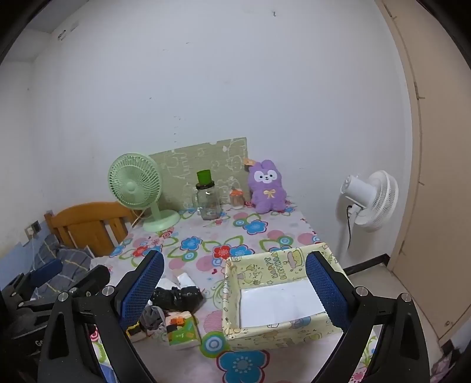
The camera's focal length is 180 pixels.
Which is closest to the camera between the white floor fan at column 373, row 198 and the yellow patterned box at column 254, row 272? yellow patterned box
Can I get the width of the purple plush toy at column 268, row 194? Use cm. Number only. 12.0
